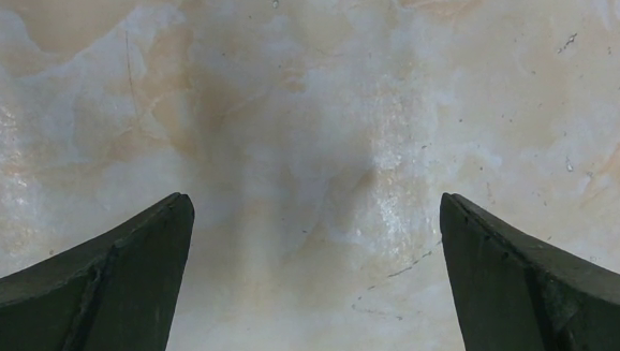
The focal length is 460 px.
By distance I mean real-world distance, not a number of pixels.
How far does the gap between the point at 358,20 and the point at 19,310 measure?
13.8 centimetres

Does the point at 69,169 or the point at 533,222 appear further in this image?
the point at 533,222

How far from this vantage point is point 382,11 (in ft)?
0.55

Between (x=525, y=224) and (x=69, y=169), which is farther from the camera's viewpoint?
(x=525, y=224)

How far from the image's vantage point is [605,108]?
0.638ft

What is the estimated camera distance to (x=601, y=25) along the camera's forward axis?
0.610 feet

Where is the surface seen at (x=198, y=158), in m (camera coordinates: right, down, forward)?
(-0.039, -0.006, 0.164)

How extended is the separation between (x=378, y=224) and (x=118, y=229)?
0.332ft

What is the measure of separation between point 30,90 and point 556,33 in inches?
7.72

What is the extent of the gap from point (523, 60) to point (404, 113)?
0.06 metres

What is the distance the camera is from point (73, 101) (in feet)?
0.50

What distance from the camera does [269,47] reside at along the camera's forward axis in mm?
161

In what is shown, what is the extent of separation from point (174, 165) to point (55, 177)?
3.9 centimetres

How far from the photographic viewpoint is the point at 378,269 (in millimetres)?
188

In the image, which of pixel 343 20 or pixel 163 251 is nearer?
pixel 163 251

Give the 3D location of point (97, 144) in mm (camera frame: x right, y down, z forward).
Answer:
(-72, -11, 156)

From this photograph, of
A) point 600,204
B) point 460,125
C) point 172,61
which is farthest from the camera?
point 600,204

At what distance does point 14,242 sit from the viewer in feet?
0.52

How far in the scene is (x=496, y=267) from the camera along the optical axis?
0.344 feet

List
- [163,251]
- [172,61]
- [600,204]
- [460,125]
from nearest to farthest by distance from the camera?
1. [163,251]
2. [172,61]
3. [460,125]
4. [600,204]

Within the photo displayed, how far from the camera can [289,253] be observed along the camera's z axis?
17.9 cm

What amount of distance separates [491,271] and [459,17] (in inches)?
4.18

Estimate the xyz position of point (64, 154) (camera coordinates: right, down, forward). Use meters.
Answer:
(-0.082, -0.007, 0.155)
